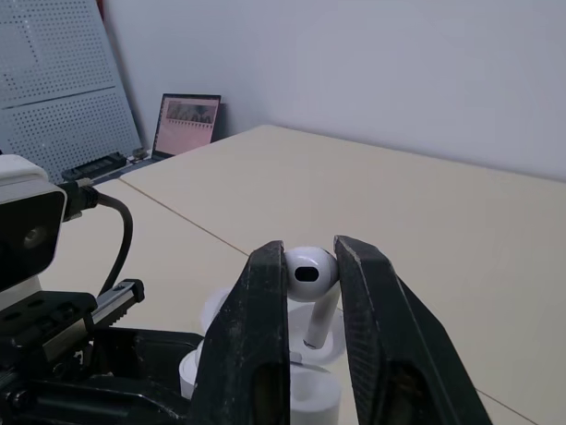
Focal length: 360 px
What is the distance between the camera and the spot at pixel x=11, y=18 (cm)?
about 111.8 centimetres
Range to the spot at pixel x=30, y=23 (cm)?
about 114.9 centimetres
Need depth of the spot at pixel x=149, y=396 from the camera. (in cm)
about 10.0 centimetres
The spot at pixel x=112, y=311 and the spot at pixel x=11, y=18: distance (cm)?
about 140.1 centimetres
